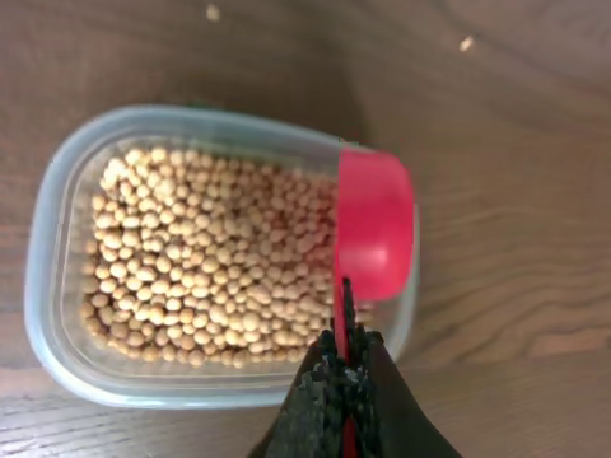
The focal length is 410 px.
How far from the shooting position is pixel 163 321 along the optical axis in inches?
7.05

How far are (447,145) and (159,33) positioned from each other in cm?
20.6

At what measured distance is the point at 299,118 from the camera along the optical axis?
0.859 ft

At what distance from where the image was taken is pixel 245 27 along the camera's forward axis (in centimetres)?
25.1

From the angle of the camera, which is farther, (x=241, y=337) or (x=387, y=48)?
(x=387, y=48)

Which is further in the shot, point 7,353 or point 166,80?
point 166,80

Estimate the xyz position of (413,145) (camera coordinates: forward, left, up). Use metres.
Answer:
(0.293, -0.078, 0.060)

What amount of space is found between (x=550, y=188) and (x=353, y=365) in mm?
336

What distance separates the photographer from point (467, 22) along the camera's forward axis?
0.316 meters

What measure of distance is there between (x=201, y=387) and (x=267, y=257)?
2.43 inches

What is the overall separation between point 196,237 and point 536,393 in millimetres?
309

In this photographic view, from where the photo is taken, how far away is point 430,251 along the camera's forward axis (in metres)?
0.296

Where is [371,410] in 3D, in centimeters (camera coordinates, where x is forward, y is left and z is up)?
(6.4, -1.0, -2.9)

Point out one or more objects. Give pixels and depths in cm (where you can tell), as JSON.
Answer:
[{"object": "clear plastic tub", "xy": [49, 242]}, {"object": "red scoop", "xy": [374, 235], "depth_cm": 13.4}]

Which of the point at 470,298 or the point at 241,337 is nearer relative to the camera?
the point at 241,337

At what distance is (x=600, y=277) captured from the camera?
36.5cm

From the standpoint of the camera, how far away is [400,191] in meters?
0.141

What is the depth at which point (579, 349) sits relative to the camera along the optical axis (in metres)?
0.351
